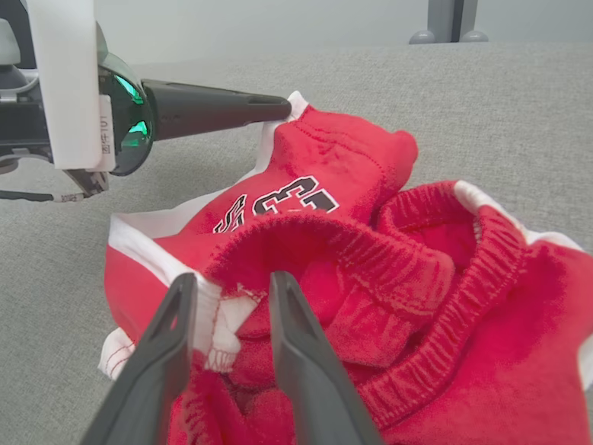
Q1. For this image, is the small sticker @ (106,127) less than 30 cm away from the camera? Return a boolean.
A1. true

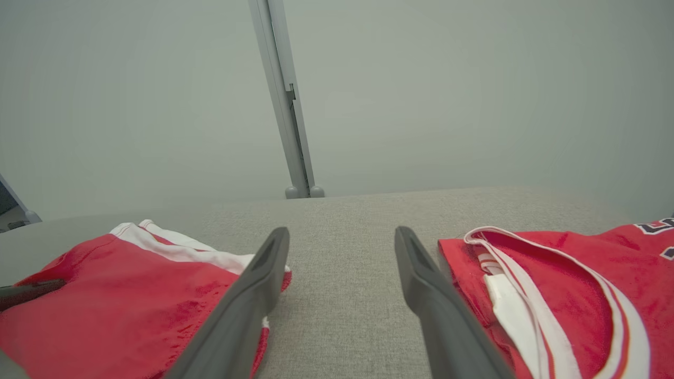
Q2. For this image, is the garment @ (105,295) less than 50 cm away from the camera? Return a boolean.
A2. true

